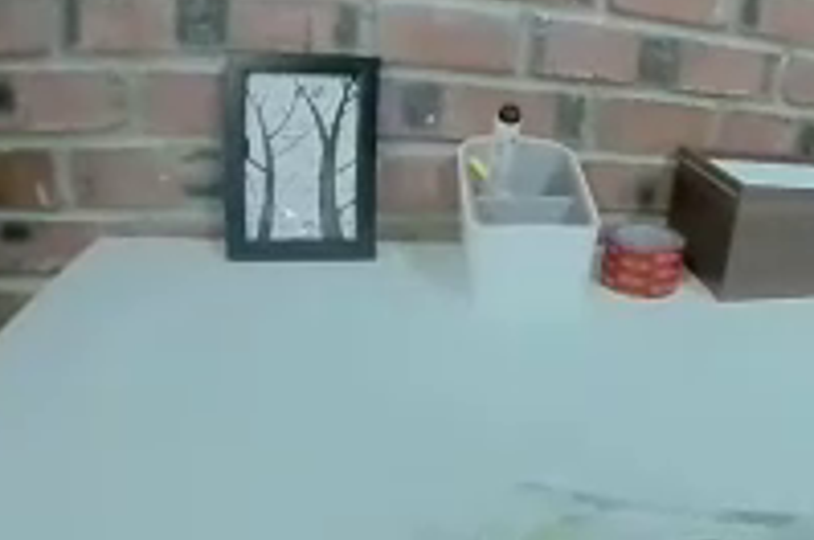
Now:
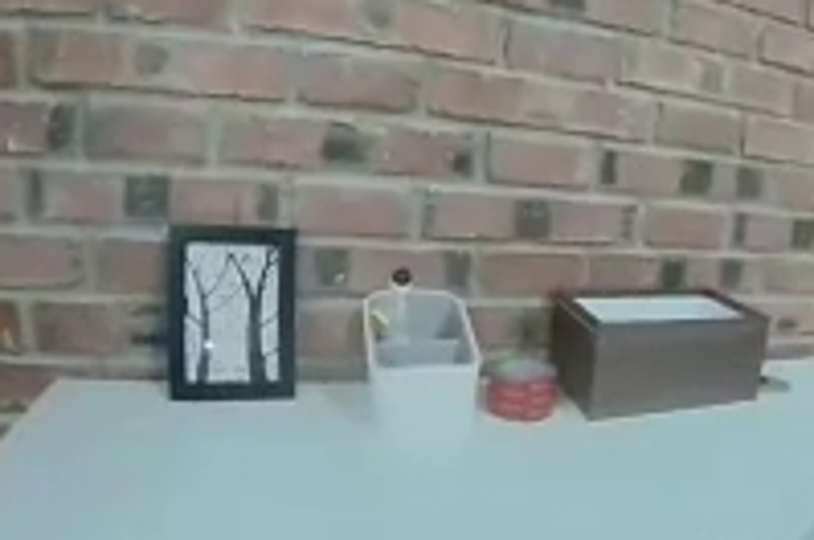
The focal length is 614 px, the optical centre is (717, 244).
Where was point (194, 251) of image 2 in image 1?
[257, 84]
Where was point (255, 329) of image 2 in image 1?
[329, 177]
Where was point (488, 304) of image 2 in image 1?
[604, 160]
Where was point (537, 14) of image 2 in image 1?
out of view
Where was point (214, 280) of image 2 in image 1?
[281, 118]
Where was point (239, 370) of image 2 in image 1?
[309, 225]
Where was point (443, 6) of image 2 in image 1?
out of view
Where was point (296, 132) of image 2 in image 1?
out of view
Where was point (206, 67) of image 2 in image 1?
out of view
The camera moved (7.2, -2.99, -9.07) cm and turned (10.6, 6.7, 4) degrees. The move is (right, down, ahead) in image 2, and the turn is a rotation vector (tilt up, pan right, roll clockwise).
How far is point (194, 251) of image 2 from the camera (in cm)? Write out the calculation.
In image 1: (257, 84)
Lens distortion: too large to triangulate
Depth ≈ 43.9 cm
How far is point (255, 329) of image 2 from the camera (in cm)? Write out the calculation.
In image 1: (329, 177)
Lens distortion: too large to triangulate
Depth ≈ 46.7 cm
